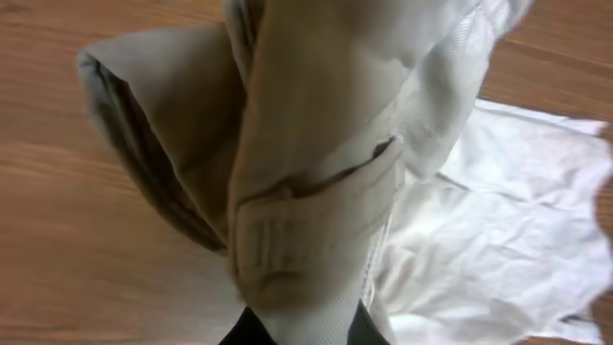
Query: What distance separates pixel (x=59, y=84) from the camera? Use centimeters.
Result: 28.6
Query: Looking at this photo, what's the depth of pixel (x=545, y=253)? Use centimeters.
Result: 34.1
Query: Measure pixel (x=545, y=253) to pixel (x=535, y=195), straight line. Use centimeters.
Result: 6.8
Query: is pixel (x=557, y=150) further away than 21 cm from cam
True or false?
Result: true
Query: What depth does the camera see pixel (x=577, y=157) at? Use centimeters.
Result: 34.2
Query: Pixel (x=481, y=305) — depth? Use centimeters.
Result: 31.9
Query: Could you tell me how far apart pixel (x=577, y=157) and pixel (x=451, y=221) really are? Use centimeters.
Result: 17.6
